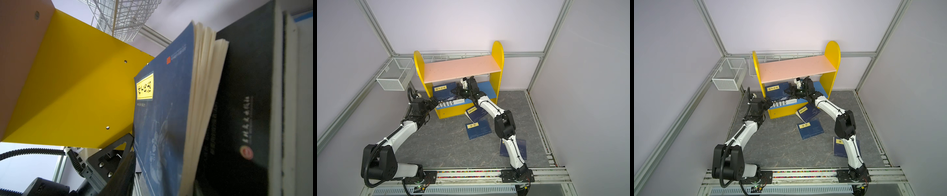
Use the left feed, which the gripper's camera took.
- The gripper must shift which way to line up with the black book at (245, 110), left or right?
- right
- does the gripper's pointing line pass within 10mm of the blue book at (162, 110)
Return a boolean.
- false
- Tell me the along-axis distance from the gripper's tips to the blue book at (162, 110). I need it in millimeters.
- 22mm
